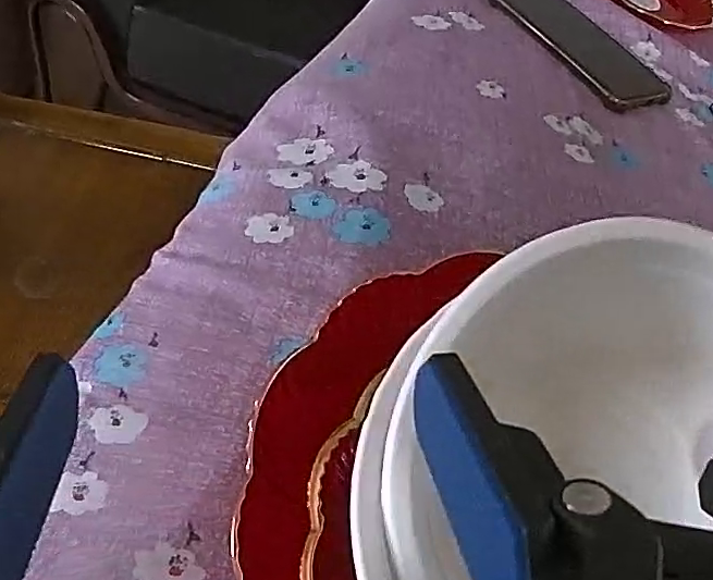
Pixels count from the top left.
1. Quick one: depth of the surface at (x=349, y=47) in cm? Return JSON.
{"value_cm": 39.9}
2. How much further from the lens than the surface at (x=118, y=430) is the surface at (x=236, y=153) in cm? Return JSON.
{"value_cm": 10.8}
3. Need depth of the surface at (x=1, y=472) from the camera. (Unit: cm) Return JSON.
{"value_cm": 8.3}
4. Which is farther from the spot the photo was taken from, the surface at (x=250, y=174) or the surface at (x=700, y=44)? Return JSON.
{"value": "surface at (x=700, y=44)"}
